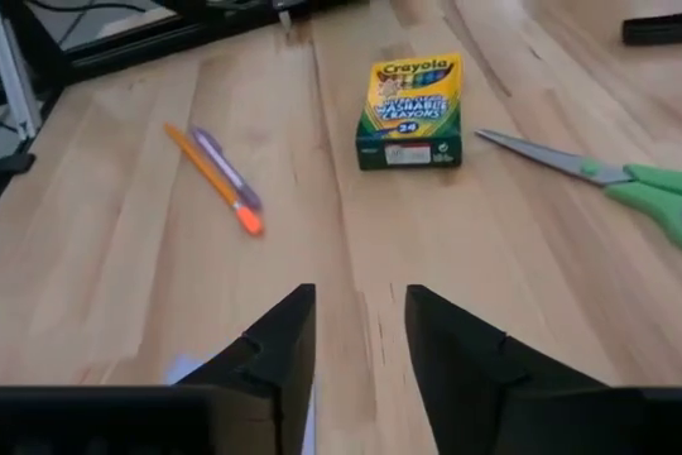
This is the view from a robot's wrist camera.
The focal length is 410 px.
Moving left or right — which one takes the gripper toward the pink-purple pen at 201,138?
left
Is the crayon box at 409,125 found to the left or right of the pink-purple pen at 201,138 in this wrist-cam image?
right
Compared with the crayon box at 409,125, is the orange pencil at 249,220 on the right or the left in the picture?
left
In the image, to move the pink-purple pen at 201,138 to the orange pencil at 249,220, is the direction down or up?
down
Relative to the photo, should the crayon box at 409,125 be pushed down or up so it arrives at the orange pencil at 249,220?
down
